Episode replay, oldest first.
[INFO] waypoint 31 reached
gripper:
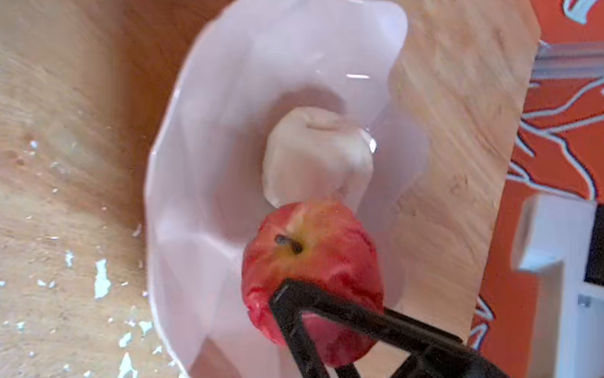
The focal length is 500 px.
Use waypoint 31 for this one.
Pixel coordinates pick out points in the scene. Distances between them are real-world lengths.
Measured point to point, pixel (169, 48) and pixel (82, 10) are 0.058 m apart.
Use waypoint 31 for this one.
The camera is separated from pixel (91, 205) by 0.242 m.
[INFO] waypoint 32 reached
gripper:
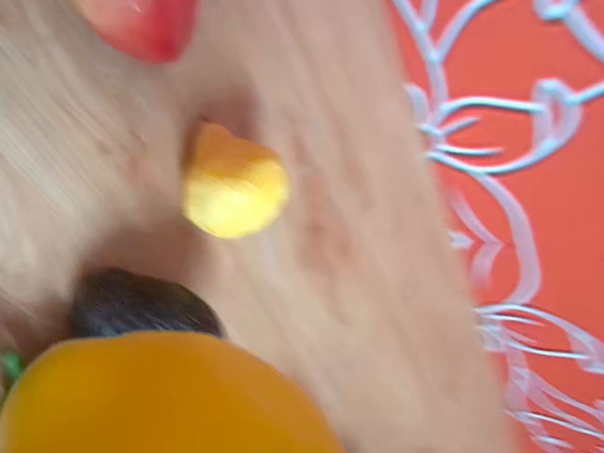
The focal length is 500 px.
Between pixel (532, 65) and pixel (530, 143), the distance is 0.065 m.
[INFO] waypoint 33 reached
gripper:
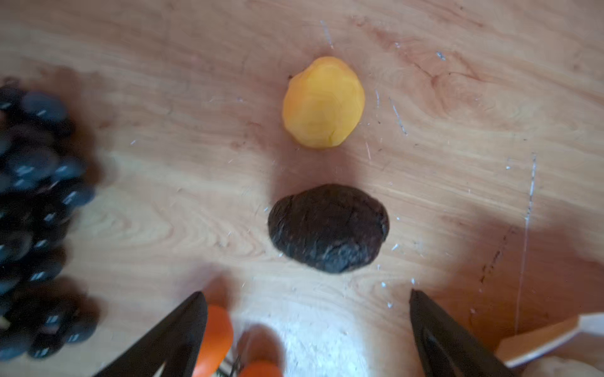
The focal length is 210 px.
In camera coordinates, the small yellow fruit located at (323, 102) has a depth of 0.127 m.
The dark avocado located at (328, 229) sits 0.124 m from the camera.
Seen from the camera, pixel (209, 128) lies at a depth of 0.168 m.
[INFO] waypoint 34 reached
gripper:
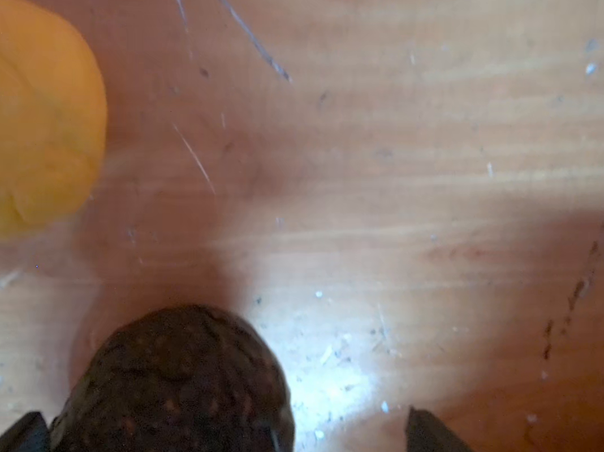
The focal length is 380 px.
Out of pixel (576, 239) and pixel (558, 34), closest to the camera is pixel (558, 34).
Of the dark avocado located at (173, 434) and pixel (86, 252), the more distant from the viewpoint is pixel (86, 252).
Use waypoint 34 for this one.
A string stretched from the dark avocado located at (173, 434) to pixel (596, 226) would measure 0.161 m.
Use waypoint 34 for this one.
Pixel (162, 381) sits 0.090 m from the camera.
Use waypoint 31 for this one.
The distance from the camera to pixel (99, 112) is 0.240 m.
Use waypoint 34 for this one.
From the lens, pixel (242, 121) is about 0.116 m away.
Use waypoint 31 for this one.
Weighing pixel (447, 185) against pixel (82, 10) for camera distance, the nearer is pixel (82, 10).
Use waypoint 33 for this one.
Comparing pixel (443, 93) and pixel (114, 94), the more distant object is pixel (443, 93).
